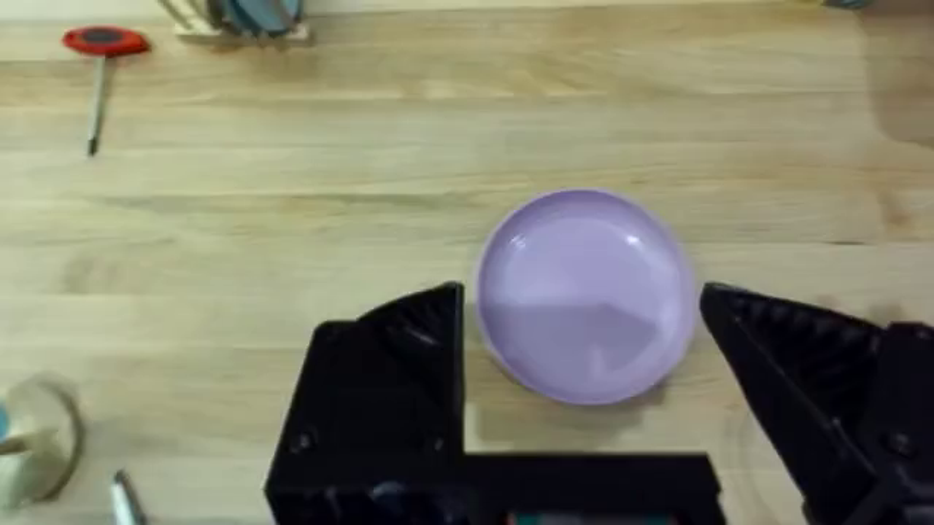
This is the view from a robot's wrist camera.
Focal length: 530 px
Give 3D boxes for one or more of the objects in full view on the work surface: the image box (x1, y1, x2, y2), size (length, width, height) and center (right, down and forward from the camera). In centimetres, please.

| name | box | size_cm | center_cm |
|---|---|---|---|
| purple plate | [477, 190, 696, 404] | [17.1, 17.0, 1.8] | [9.6, 2.7, 44.1] |

